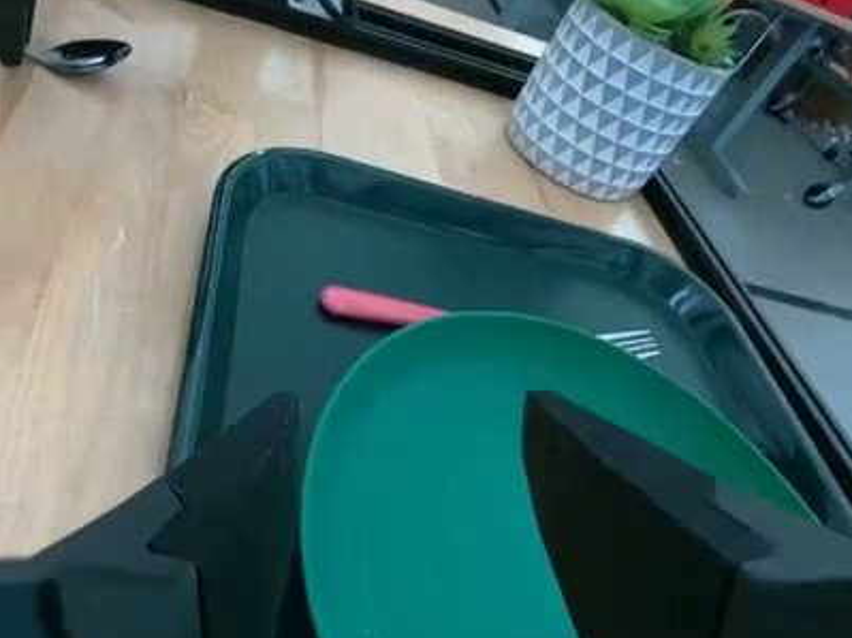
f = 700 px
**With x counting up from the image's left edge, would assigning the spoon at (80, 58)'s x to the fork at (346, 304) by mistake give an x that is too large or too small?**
Too small

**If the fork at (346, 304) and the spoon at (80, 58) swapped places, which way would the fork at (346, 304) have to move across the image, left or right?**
Left

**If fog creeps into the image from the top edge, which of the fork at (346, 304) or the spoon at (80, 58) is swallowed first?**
The spoon

